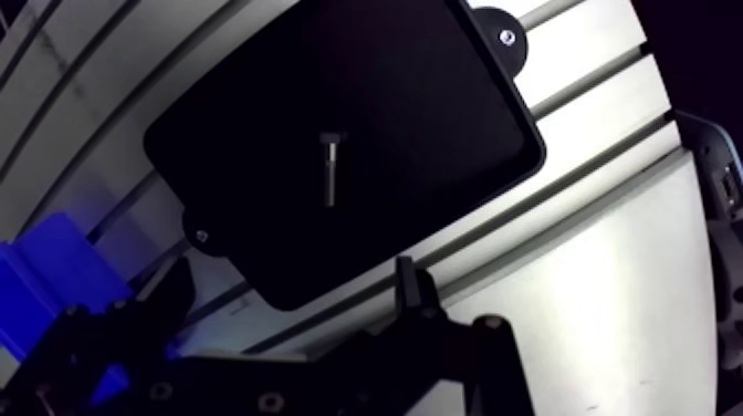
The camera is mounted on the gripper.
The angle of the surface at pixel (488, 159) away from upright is 88°.
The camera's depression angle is 67°.
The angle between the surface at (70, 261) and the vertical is 1°.
